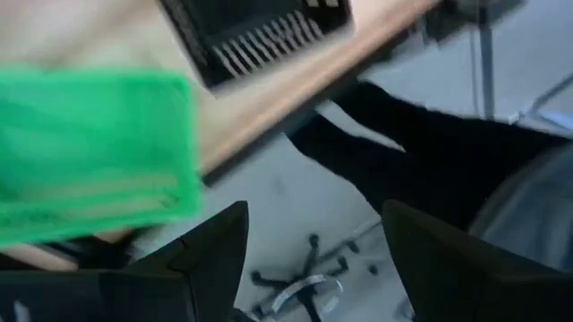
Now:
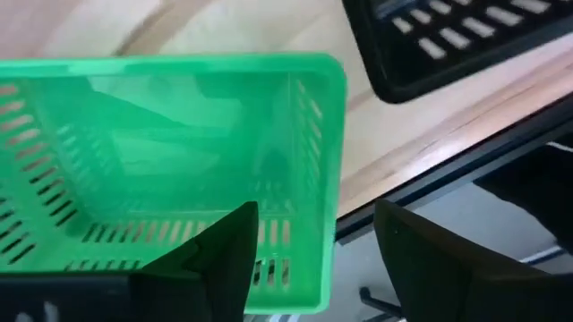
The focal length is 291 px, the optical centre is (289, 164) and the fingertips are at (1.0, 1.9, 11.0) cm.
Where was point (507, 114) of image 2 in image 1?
[290, 97]
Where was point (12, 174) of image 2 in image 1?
out of view
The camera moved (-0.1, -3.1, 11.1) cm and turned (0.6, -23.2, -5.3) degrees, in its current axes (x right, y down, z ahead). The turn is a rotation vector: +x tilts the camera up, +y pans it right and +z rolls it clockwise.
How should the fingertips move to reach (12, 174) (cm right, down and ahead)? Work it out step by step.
Same point in image 1: out of view, so can't triangulate
Estimated depth ≈ 14.5 cm
Right of the camera ≈ -14.0 cm
Down from the camera ≈ 0.5 cm
From the fingertips = (right, down, depth) − fingertips = (-14.0, 0.5, 14.5) − (1.0, 1.9, 11.0) = (-15.0, -1.4, 3.5) cm
Would closing now pinch that exact spot? no
